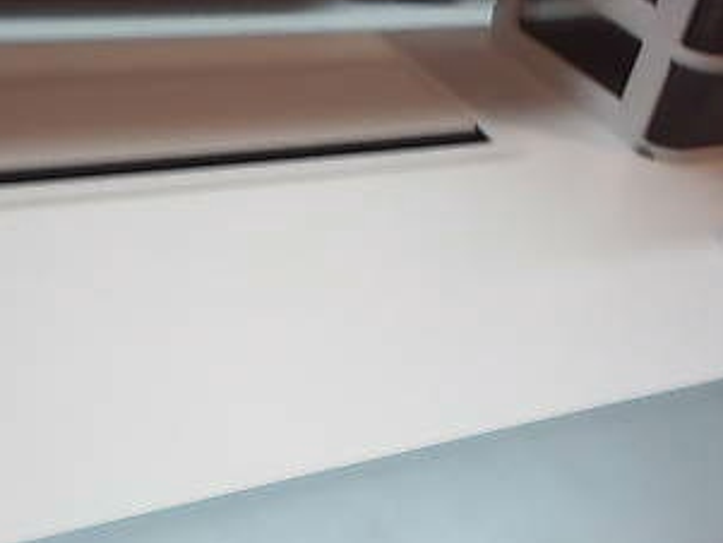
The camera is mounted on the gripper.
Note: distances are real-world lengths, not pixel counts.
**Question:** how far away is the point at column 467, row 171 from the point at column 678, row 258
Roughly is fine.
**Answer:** approx. 10 cm

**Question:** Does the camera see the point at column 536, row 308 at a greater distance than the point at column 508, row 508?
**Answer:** yes

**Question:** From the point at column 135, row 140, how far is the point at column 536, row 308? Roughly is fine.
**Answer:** approx. 20 cm

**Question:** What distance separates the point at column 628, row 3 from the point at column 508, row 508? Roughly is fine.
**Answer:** approx. 35 cm

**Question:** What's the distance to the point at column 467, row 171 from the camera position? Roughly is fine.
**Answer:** approx. 53 cm

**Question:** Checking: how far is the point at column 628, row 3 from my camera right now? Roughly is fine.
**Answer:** approx. 58 cm

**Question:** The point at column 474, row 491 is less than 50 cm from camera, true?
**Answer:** yes

